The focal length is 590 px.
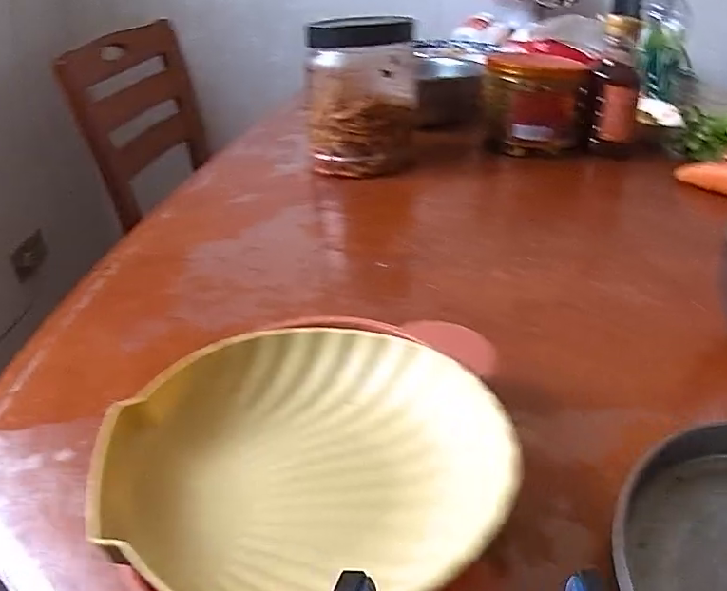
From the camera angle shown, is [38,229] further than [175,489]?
Yes

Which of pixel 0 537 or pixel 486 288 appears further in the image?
pixel 486 288

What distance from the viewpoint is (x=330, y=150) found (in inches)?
19.52

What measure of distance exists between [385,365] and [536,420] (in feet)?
0.227

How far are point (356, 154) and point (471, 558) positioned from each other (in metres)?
0.402

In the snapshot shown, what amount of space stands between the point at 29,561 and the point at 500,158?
1.625 ft

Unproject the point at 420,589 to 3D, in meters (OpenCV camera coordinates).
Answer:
(0.013, 0.072, 0.130)

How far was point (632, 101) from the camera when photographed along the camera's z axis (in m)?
0.513

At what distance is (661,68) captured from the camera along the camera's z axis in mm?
676

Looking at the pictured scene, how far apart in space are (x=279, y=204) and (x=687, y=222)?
0.326 metres

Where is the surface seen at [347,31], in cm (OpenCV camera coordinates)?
(-2.1, -21.5, 44.0)

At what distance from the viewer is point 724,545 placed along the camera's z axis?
16.4 centimetres

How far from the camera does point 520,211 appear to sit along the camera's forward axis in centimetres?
43.0

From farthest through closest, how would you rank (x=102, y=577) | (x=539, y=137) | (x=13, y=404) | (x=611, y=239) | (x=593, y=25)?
1. (x=593, y=25)
2. (x=539, y=137)
3. (x=611, y=239)
4. (x=13, y=404)
5. (x=102, y=577)

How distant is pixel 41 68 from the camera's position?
1.132m

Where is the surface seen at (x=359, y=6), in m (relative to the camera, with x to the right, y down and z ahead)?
(-0.037, -0.654, 1.199)

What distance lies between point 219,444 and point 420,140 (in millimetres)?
451

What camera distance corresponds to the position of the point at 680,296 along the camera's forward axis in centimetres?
32.0

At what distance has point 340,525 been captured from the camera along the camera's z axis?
178 millimetres

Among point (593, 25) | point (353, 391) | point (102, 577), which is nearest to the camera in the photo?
point (102, 577)

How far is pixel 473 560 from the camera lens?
0.150 meters

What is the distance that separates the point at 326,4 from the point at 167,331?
1112mm

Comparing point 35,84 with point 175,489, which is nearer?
point 175,489
